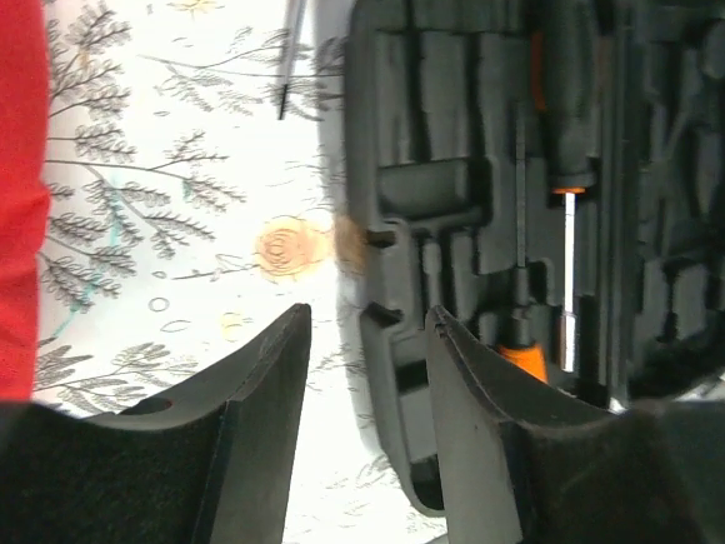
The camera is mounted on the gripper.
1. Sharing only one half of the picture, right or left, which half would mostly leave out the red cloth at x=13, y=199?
right
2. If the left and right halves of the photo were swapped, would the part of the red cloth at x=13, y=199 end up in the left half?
no
